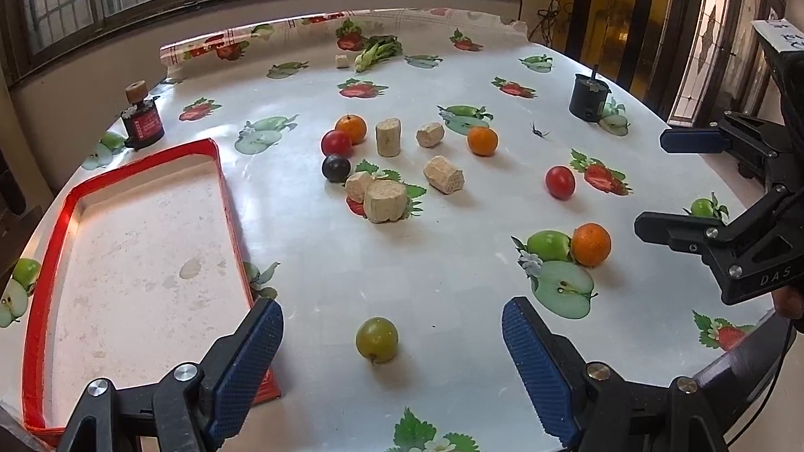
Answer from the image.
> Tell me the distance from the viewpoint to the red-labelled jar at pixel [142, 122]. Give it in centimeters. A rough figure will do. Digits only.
37
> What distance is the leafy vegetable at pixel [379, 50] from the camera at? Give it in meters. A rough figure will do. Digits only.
0.60
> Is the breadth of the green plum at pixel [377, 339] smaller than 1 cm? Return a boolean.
false
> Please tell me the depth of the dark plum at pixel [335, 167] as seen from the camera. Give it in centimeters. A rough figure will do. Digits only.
32
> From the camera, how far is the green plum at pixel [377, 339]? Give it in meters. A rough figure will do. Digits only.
0.19
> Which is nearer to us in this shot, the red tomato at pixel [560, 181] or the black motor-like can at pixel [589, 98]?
red tomato
